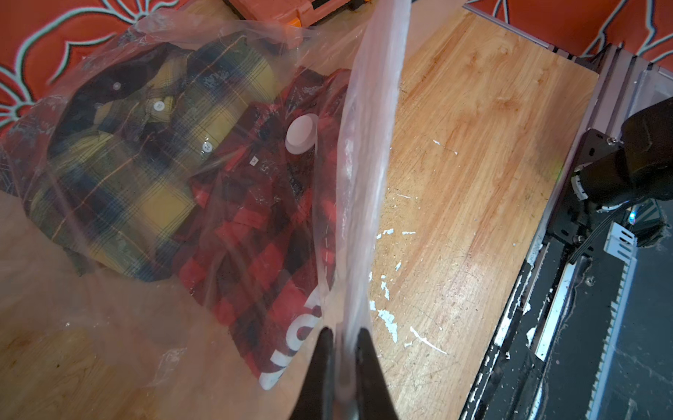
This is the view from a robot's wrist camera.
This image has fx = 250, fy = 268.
Prompt: How much farther from the viewer is the orange plastic case located at (293,4) than the spot at (502,351)?
Response: 8.8 cm

Prompt: Which is nearer to us in this shot, the spot at (501,114) or the folded yellow-and-navy plaid shirt located at (133,161)?
Response: the folded yellow-and-navy plaid shirt located at (133,161)

Prompt: distance camera the spot at (126,245)
Response: 29.3 cm

Prompt: Measure the straight-line distance from the folded yellow-and-navy plaid shirt located at (133,161) to the orange plastic case located at (293,4).
Response: 31.9 cm

Prompt: Please determine how far apart the spot at (126,245) and the spot at (156,103) are.
Response: 16.8 cm

